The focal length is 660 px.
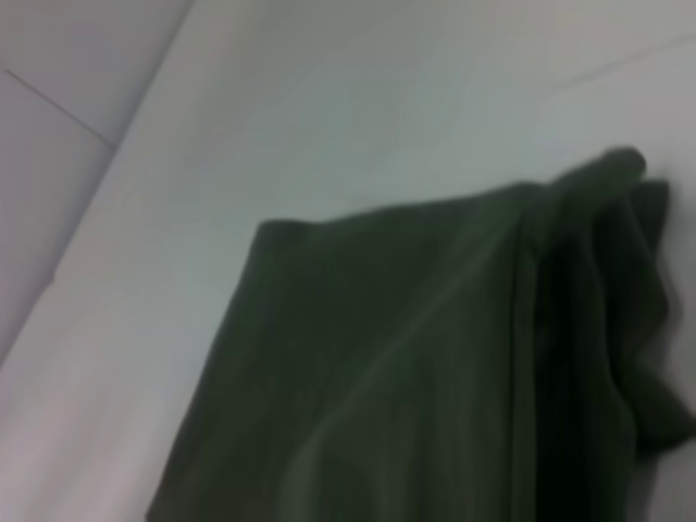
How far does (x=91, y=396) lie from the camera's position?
583mm

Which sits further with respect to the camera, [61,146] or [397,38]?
[61,146]

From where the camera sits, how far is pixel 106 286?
70.0 cm

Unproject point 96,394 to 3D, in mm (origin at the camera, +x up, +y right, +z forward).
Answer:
(-114, -225, 579)

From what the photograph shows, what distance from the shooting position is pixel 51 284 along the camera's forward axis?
0.83 metres

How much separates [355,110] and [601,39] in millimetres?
204

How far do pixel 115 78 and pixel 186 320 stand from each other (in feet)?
1.95

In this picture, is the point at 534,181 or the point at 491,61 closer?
the point at 534,181

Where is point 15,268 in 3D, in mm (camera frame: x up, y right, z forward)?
(-6, -434, 853)

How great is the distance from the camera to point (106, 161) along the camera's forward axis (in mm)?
954

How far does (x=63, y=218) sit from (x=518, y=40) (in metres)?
0.70

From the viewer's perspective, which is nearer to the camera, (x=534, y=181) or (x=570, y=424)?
(x=570, y=424)

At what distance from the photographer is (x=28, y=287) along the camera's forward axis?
0.86m

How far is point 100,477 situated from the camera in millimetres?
493

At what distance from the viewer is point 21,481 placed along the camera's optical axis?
23.25 inches

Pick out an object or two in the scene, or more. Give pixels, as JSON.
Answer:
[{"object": "shirt", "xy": [413, 381]}]

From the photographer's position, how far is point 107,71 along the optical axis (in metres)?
0.97

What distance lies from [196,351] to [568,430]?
0.32 m
